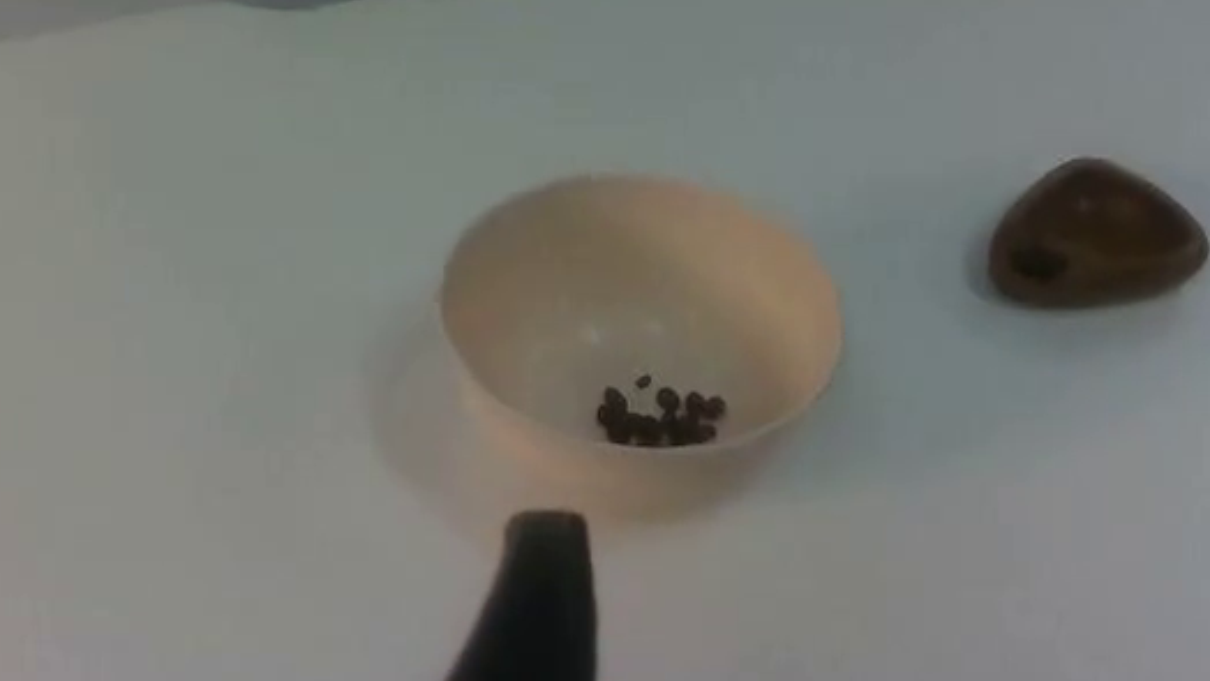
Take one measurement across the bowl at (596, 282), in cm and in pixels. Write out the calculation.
Real size ~ 14.2 cm
Edges: (447, 333), (837, 308)
Apparent size = sqrt((837 - 447)**2 + (333 - 308)**2) = 391 px
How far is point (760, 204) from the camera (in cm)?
66.2
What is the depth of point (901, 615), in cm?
49.1
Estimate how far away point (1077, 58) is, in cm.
76.1
